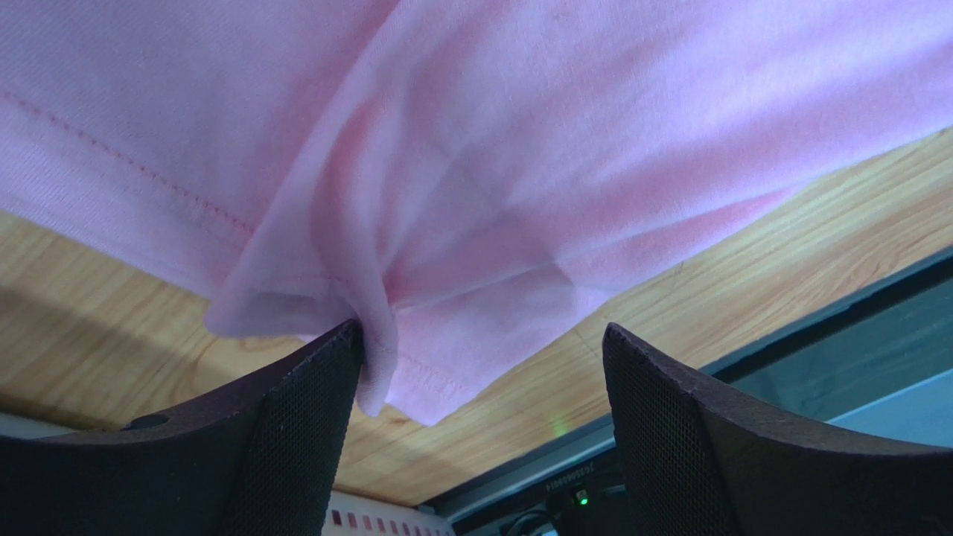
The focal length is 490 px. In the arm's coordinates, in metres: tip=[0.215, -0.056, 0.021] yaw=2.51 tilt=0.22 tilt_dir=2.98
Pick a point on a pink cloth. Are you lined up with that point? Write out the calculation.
Pink cloth: at (428, 168)
Going straight down, the gripper lands at: (472, 300)
Error right in the picture ≈ -0.011 m
Error up in the picture ≈ 0.050 m
Picture right, in the arm's axes = (cos(yaw), sin(yaw)) = (cos(2.51), sin(2.51)) = (-0.807, 0.590)
Picture up, in the arm's axes = (-sin(yaw), cos(yaw)) = (-0.590, -0.807)
Move = error right × picture right + error up × picture up = -0.011 × (-0.807, 0.590) + 0.050 × (-0.590, -0.807) = (-0.021, -0.047) m
Target = tip + move = (0.215, -0.056) + (-0.021, -0.047) = (0.194, -0.103) m
Distance to move = √((-0.021)² + (-0.047)²) = 0.051 m
Lined up (within 0.02 m)? 0.051 ≥ 0.02, so no
